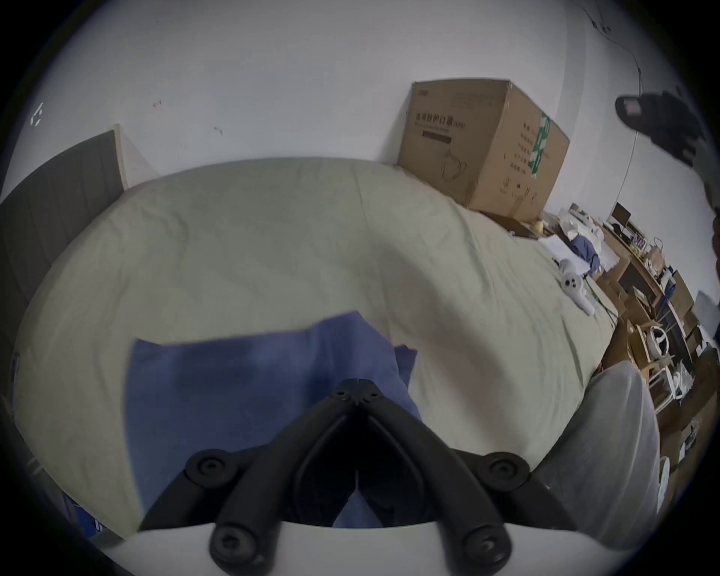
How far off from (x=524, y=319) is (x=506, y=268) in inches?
5.74

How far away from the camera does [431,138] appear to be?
2.441 ft

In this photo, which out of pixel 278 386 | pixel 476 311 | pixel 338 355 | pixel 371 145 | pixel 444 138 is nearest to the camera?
pixel 278 386

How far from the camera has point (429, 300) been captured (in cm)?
26.8

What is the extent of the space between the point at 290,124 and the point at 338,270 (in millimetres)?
927

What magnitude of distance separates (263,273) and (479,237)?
0.475 m

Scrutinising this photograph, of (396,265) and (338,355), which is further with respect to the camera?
(396,265)

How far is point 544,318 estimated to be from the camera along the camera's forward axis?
28.5 cm

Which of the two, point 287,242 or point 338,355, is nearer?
point 338,355

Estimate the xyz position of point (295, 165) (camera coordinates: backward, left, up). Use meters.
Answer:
(-0.717, 0.253, 0.483)

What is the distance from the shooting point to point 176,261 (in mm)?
244

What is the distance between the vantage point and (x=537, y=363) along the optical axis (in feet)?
0.703

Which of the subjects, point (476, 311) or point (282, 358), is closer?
point (282, 358)

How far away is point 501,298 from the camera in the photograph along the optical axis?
0.989 feet

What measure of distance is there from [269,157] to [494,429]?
114.7cm

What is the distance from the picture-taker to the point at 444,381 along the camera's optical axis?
0.189 m

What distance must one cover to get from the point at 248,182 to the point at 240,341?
54.4 centimetres

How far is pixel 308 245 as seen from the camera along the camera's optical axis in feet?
1.036

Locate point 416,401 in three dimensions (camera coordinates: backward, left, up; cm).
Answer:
(-17.1, -5.1, -10.1)

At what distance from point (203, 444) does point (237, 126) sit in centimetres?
112.1

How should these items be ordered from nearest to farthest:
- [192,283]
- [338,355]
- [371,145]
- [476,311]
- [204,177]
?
1. [338,355]
2. [192,283]
3. [476,311]
4. [204,177]
5. [371,145]

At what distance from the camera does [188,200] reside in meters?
0.404

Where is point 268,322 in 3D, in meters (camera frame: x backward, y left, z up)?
(-0.206, 0.095, -0.034)
